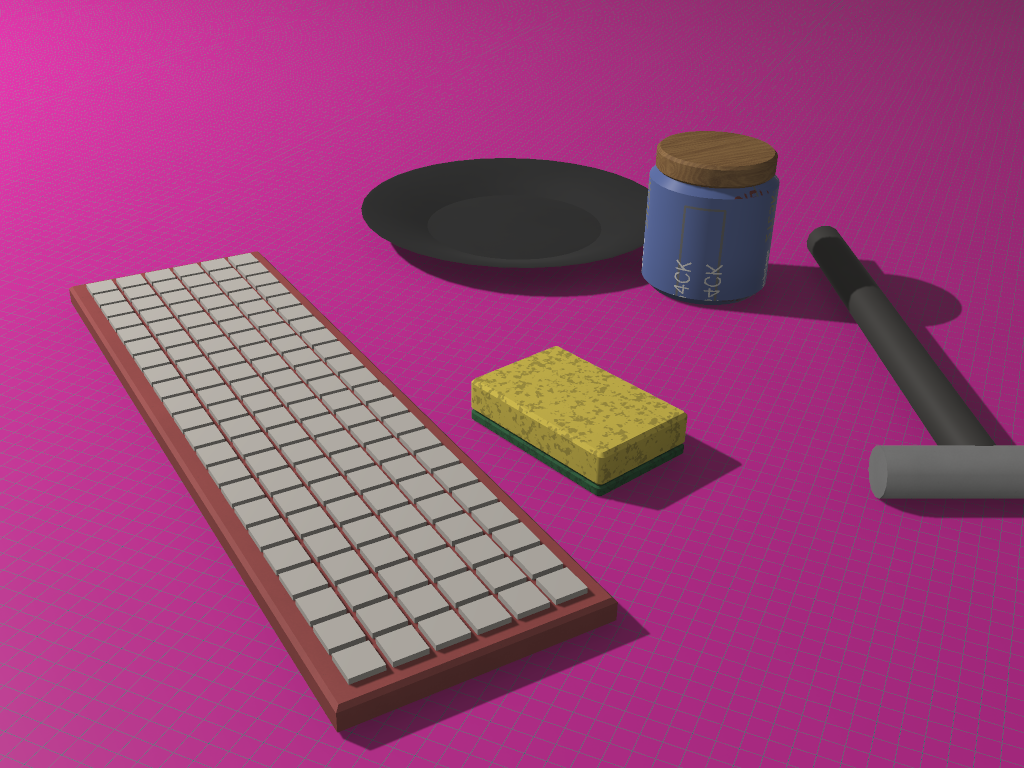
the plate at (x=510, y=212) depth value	36.1 in
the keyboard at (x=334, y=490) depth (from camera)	21.8 in
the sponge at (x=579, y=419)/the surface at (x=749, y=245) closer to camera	the sponge at (x=579, y=419)
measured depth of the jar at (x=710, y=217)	29.5 in
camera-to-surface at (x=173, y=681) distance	18.3 in
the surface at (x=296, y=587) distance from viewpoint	19.3 in
